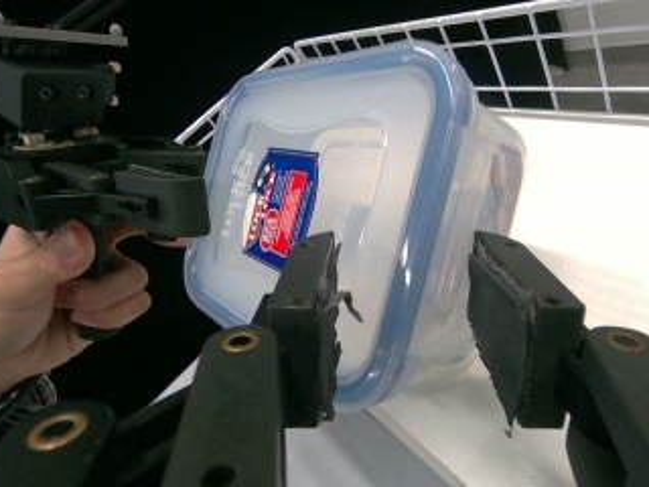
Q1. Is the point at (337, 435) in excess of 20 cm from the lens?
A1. yes

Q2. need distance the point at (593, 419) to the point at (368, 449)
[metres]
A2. 0.330 m

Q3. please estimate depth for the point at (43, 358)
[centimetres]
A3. 26.8 cm

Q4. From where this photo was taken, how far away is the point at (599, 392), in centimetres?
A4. 5.7 cm

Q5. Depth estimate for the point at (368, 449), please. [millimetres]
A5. 358 mm

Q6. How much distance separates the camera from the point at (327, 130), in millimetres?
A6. 147 mm

